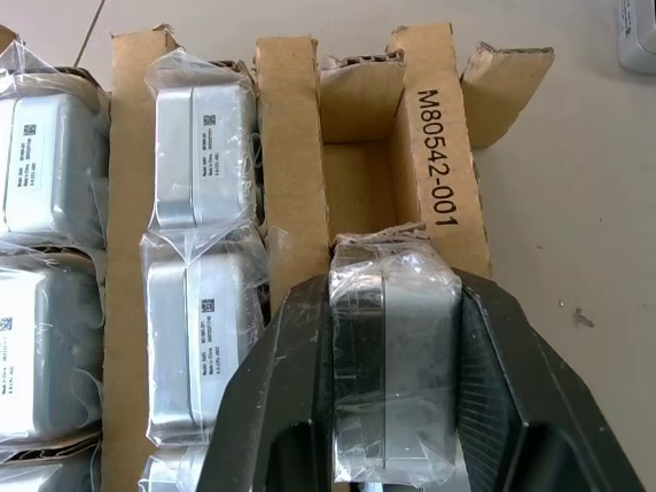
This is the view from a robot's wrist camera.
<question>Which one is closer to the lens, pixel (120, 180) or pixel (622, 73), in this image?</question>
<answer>pixel (120, 180)</answer>
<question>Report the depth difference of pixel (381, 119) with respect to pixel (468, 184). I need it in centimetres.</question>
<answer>2.5 cm</answer>
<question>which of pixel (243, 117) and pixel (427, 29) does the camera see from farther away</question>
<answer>pixel (427, 29)</answer>
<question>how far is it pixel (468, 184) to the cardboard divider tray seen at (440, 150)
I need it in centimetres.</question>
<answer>1.2 cm</answer>
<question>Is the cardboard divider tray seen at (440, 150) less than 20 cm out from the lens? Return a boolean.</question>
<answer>true</answer>
